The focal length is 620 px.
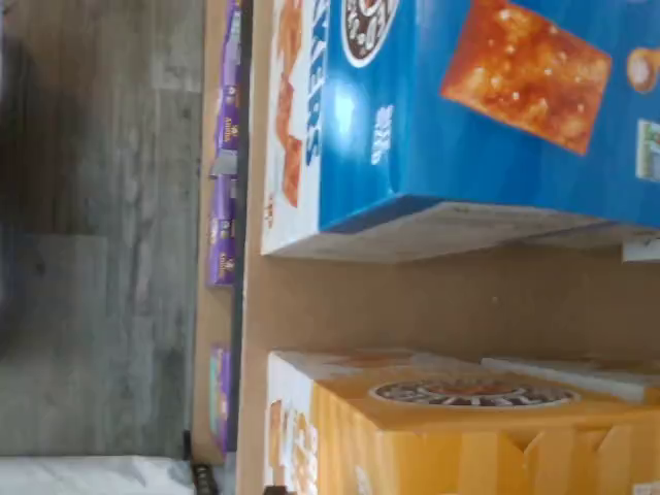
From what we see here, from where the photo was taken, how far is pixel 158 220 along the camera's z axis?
1.020m

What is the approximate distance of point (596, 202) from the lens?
134 mm

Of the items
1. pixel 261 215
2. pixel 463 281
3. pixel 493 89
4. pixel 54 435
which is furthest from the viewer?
pixel 54 435

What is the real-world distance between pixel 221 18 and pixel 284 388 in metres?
0.851

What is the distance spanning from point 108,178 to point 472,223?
3.084 feet

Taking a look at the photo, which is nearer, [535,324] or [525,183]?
[525,183]

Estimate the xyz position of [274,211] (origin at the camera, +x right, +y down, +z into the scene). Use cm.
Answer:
(-3.0, -2.2, 29.2)

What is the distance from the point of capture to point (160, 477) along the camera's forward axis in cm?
92.4

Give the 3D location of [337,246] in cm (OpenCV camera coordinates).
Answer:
(0.0, -0.5, 25.7)

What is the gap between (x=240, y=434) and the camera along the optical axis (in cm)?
32.3

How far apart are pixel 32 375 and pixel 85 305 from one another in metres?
0.128

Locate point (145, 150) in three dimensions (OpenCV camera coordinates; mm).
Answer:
(-316, -178, 1022)

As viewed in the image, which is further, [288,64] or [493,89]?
[288,64]

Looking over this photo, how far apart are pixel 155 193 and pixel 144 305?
18.4 cm

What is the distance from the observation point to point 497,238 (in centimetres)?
19.8

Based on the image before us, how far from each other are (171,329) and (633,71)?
0.951 metres

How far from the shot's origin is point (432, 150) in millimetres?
129

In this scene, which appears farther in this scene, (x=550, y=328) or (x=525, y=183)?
(x=550, y=328)

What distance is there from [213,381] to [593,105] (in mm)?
799

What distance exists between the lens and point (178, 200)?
3.381ft

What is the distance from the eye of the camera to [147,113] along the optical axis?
1027mm

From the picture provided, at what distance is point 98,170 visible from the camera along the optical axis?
3.282 feet

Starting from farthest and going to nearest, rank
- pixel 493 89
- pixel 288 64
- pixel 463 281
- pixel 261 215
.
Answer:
pixel 463 281 → pixel 261 215 → pixel 288 64 → pixel 493 89
